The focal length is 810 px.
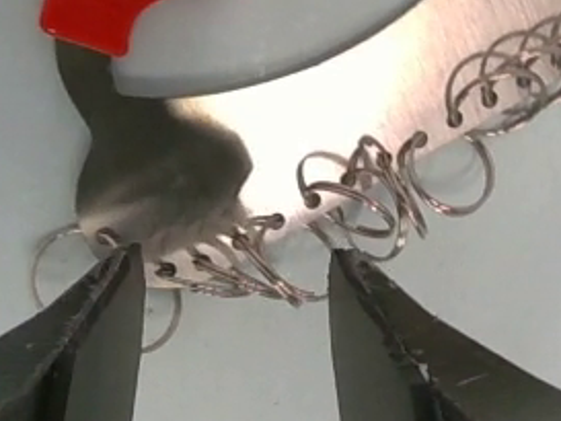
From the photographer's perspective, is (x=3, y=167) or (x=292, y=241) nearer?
(x=3, y=167)

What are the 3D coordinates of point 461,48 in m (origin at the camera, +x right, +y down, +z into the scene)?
(0.043, -0.039, 0.194)

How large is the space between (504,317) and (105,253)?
10.8 centimetres

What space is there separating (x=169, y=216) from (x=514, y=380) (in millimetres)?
111

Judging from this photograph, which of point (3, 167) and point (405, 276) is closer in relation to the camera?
point (3, 167)

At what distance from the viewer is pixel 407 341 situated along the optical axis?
99 millimetres

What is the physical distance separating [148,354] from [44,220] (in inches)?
1.69

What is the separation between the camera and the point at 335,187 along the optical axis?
195 mm

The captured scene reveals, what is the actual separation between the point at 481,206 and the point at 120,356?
0.115 metres

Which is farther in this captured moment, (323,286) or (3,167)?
(323,286)

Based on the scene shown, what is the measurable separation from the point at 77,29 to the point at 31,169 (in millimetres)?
34

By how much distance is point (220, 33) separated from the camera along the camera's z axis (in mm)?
179

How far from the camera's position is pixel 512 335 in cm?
22.3

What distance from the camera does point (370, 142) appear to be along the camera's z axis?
7.66 inches

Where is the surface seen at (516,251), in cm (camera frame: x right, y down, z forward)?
(6.2, 1.1, 21.5)

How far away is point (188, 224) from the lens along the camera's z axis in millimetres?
187

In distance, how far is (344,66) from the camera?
0.188 meters

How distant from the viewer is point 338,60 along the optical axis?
0.187 metres

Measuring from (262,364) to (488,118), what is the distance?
0.276ft

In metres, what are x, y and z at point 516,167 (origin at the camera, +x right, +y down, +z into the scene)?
(0.060, -0.011, 0.208)

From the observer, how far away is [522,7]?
19.5cm
